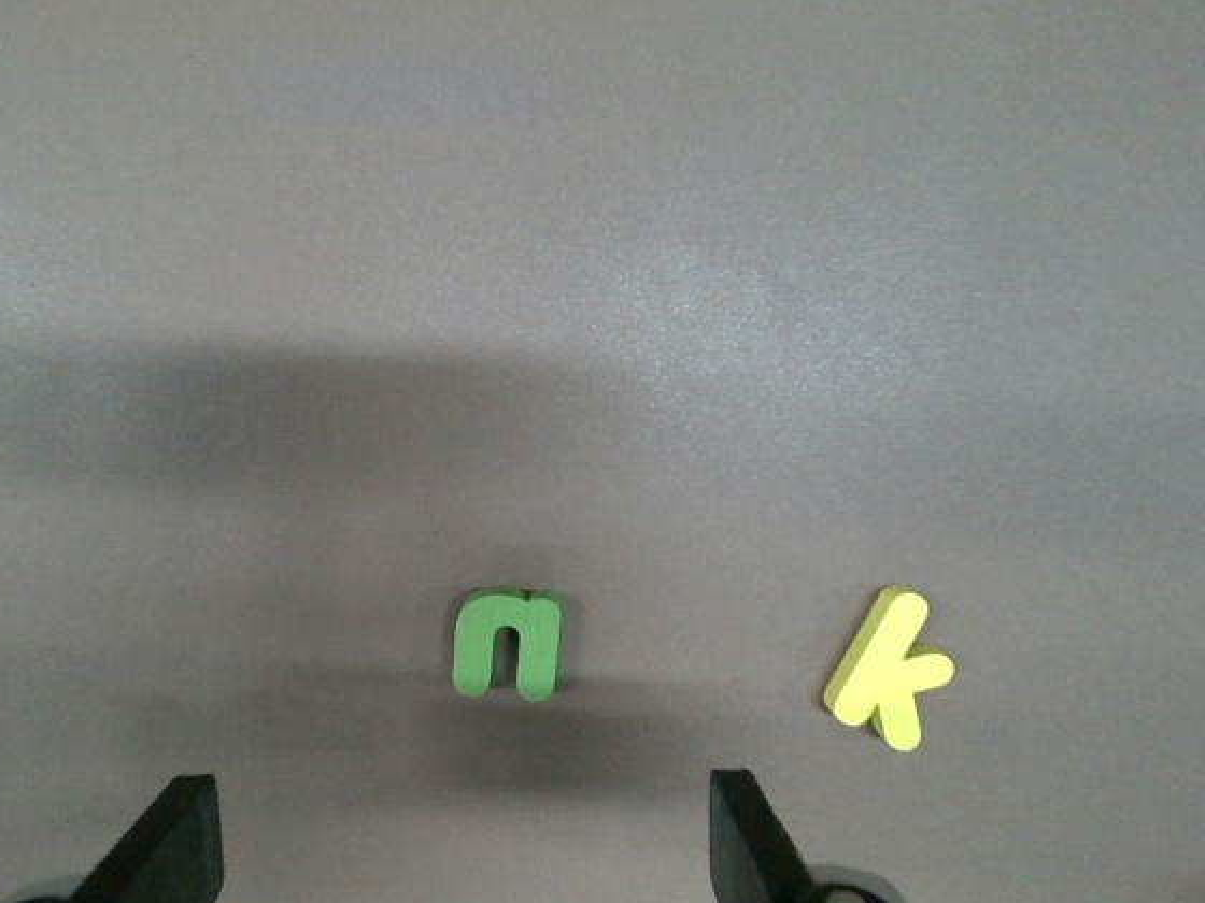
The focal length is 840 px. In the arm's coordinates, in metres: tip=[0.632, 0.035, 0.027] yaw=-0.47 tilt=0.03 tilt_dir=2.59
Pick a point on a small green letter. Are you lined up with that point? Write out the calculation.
Small green letter: at (489, 613)
Going straight down, the gripper lands at: (476, 719)
Offset right in the image: about 0.004 m
Offset up in the image: about 0.028 m
Image right, in the arm's axes = (cos(yaw), sin(yaw)) = (cos(-0.47), sin(-0.47)) = (0.892, -0.453)
Image up, in the arm's axes = (-sin(yaw), cos(yaw)) = (0.453, 0.892)
Move = offset right * image right + offset up * image up = 0.004 * (0.892, -0.453) + 0.028 * (0.453, 0.892) = (0.016, 0.023) m
Goal = tip + move = (0.632, 0.035) + (0.016, 0.023) = (0.648, 0.058) m
Length of the move = sqrt(0.016^2 + 0.023^2) = 0.028 m
Lined up (within 0.02 m)? 0.028 >= 0.02, so no
